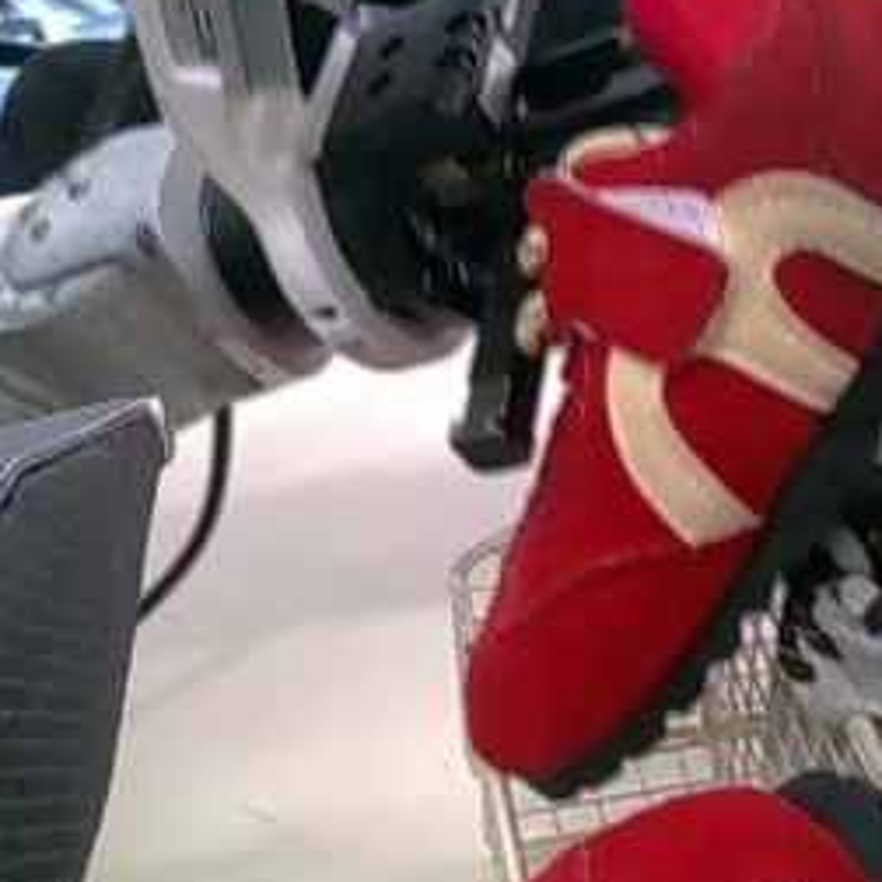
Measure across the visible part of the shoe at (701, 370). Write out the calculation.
Real size ≈ 5.6 cm
Edges: (542, 292), (866, 451)
Size in the image = √((866 − 542)² + (451 − 292)²) = 361 px
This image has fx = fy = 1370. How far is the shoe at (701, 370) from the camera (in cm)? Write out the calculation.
Depth = focal length × real size / size in the image = 1370 × 5.6 / 361 = 21.3 cm
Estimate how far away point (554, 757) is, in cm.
24.1
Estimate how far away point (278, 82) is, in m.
0.231
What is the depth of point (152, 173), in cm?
26.9
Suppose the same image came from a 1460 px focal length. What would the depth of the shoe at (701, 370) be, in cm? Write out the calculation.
Depth = focal length × real size / size in the image = 1460 × 5.6 / 361 = 22.6 cm
